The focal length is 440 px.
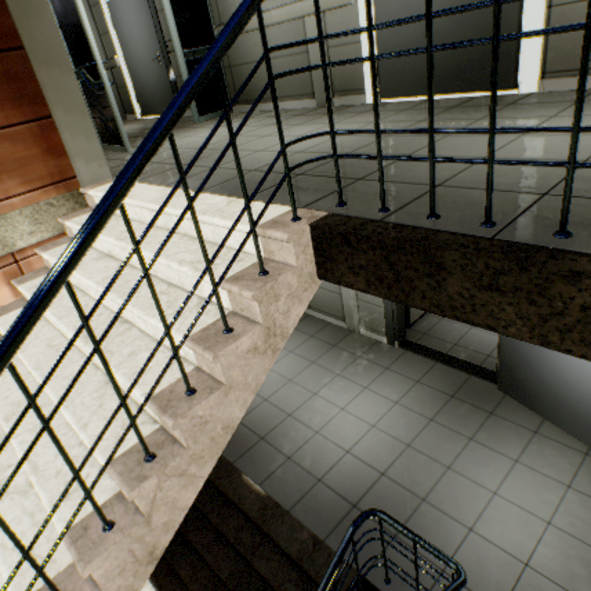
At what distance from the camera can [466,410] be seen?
551 cm

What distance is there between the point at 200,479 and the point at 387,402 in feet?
13.7

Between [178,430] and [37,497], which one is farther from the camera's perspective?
[37,497]

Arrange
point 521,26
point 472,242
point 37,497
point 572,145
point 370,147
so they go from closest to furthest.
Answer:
point 572,145 < point 472,242 < point 37,497 < point 370,147 < point 521,26

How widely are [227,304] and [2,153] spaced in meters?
2.55

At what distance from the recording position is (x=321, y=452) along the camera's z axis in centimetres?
532

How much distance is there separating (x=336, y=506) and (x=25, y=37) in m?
5.05

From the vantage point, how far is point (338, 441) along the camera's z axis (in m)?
5.42

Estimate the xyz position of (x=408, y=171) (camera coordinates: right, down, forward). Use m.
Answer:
(0.65, -0.72, 2.58)

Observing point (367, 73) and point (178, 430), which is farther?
point (367, 73)

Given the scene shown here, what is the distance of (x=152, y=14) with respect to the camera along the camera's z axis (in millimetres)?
7301

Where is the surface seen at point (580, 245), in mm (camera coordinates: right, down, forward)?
(951, -169, 1508)

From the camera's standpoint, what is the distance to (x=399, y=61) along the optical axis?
472 cm

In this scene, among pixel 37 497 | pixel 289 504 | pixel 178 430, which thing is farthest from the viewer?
pixel 289 504

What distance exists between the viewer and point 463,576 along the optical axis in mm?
2963

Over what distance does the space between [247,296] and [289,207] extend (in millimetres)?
638

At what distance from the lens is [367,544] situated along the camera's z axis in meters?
4.27

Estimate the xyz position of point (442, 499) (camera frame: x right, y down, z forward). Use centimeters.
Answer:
(149, 208, 456)

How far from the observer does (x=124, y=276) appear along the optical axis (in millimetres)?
2849

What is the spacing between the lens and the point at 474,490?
180 inches

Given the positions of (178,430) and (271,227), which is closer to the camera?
(178,430)

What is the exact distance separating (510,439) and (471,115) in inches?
139

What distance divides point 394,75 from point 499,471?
14.4ft
